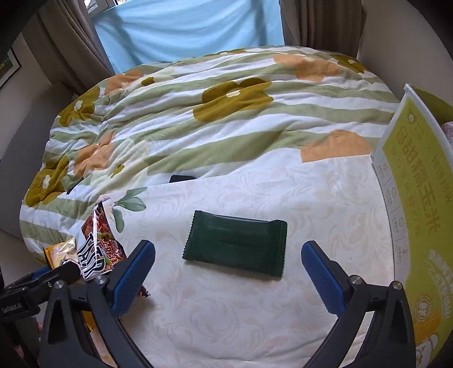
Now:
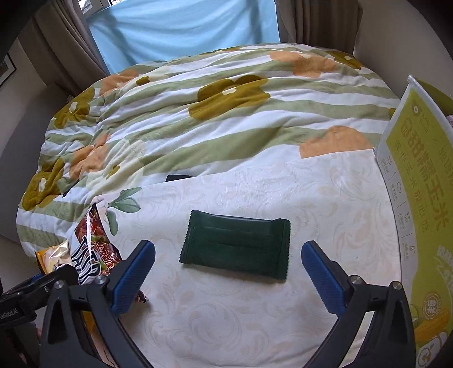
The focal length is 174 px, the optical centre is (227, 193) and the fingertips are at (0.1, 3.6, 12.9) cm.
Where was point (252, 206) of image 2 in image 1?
[252, 208]
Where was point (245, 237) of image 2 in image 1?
[244, 236]
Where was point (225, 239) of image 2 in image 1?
[226, 238]
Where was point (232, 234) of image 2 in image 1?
[233, 233]
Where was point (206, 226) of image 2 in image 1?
[208, 225]
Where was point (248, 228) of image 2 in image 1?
[248, 228]
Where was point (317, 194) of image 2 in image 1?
[313, 197]
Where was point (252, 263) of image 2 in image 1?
[251, 261]
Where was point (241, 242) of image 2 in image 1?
[241, 241]
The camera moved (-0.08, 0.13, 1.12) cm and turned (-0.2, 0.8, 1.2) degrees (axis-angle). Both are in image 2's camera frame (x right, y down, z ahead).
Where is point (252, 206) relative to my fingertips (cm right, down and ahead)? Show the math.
In image 1: (252, 208)
Lens distortion: small
Corrected for the turn = (252, 208) rotated by (0.2, -0.8, -1.2) degrees = (250, 207)
Disparity in x = 250 - 252 = -2 px, too small to triangulate
Depth ≈ 16.4 cm
Right of the camera = (x - centre x) * depth / focal length = (252 - 227) * 16.4 / 174 = 2.4 cm
Down from the camera = (y - centre y) * depth / focal length = (206 - 193) * 16.4 / 174 = 1.2 cm
Offset = (right, down, depth) - fingertips = (2.4, 1.2, 16.4) - (0.1, 3.6, 12.9) = (2.3, -2.4, 3.5) cm
Between the fingers? no
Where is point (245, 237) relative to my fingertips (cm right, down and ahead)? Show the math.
In image 1: (244, 236)
Lens distortion: small
Corrected for the turn = (244, 236) rotated by (0.2, -0.8, -1.2) degrees = (242, 235)
Disparity in x = 242 - 245 = -3 px, too small to triangulate
Depth ≈ 14.5 cm
Right of the camera = (x - centre x) * depth / focal length = (245 - 227) * 14.5 / 174 = 1.5 cm
Down from the camera = (y - centre y) * depth / focal length = (237 - 193) * 14.5 / 174 = 3.7 cm
Offset = (right, down, depth) - fingertips = (1.5, 3.7, 14.5) - (0.1, 3.6, 12.9) = (1.4, 0.1, 1.6) cm
Between the fingers? no
